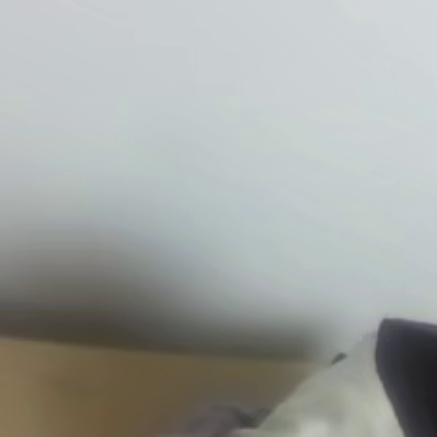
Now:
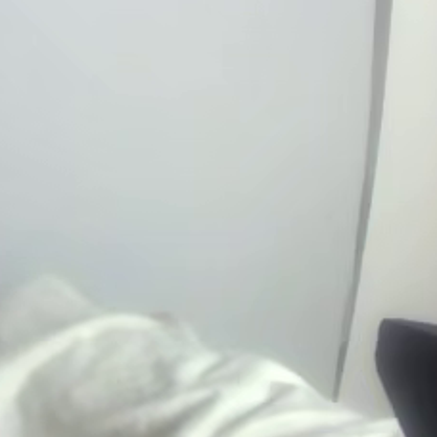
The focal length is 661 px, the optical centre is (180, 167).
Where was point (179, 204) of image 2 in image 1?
out of view
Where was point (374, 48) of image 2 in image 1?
out of view
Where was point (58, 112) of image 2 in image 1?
[401, 139]
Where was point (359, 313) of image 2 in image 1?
out of view
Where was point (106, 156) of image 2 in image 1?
[429, 192]
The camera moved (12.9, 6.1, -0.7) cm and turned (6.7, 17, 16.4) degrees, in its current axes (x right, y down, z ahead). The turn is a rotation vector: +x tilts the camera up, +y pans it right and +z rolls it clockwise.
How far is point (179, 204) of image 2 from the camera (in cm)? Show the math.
In image 1: out of view, so can't triangulate
Depth by eye ~ 67.2 cm
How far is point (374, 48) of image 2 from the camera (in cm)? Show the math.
In image 1: out of view, so can't triangulate
Depth by eye ~ 70.3 cm
